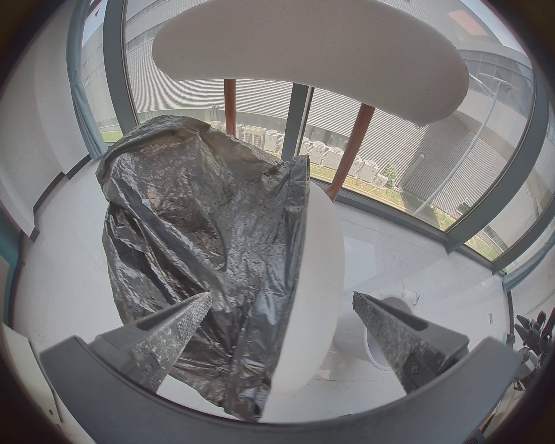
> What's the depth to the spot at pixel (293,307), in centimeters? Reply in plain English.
The spot at pixel (293,307) sits about 15.5 cm away.
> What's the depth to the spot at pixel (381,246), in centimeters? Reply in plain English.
The spot at pixel (381,246) sits about 76.2 cm away.
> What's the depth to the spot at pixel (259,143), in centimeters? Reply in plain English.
The spot at pixel (259,143) sits about 81.4 cm away.
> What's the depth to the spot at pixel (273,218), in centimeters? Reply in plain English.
The spot at pixel (273,218) sits about 21.2 cm away.
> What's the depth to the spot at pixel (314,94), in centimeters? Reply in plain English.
The spot at pixel (314,94) sits about 57.7 cm away.
